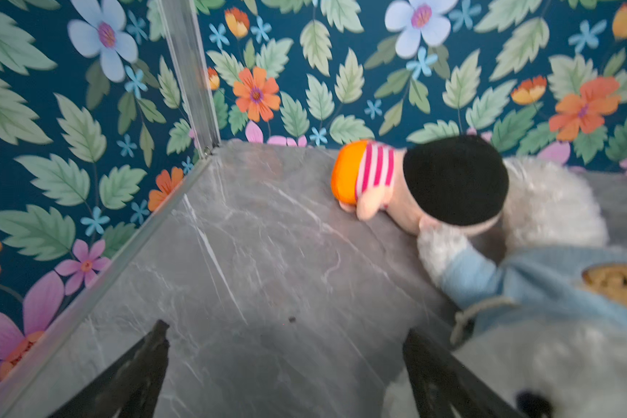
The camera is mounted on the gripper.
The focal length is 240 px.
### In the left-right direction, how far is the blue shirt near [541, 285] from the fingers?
Right by 0.147 meters

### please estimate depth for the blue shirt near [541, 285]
0.142 meters

